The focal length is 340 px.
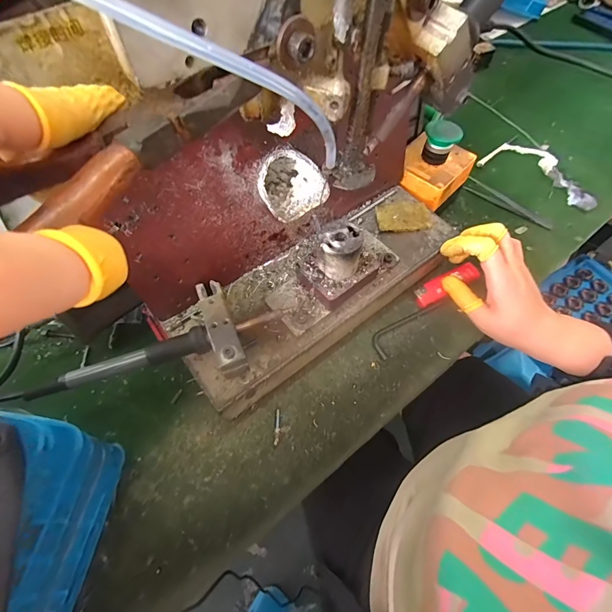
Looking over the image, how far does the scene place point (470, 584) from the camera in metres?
0.18

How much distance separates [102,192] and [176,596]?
0.997ft

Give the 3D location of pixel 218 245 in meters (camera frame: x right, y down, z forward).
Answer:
(-0.076, -0.053, 0.299)

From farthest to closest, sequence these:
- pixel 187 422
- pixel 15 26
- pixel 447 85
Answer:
pixel 187 422, pixel 447 85, pixel 15 26

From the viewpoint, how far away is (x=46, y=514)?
0.21 m

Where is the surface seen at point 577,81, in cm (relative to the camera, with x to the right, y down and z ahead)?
(44.9, -37.1, 56.8)

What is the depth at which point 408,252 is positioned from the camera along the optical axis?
0.35 m

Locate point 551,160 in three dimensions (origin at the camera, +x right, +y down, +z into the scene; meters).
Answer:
(0.338, -0.200, 0.473)

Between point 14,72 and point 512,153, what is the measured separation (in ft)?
1.82

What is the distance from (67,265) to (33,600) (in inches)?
9.94

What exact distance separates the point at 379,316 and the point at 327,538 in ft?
1.20

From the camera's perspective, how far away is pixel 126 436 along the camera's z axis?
315 mm

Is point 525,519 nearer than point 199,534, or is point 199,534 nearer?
point 525,519

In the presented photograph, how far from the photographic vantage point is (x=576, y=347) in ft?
1.09

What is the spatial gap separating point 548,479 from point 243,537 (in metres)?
0.23

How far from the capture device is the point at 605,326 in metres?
0.35

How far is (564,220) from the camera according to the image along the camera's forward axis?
1.426ft

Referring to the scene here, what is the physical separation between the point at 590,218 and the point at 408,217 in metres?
0.26

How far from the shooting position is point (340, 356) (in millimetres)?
351

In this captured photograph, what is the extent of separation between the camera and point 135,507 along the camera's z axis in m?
0.29

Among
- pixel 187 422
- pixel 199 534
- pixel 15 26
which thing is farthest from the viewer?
pixel 187 422

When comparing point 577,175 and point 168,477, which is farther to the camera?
point 577,175

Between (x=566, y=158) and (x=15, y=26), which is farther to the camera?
(x=566, y=158)
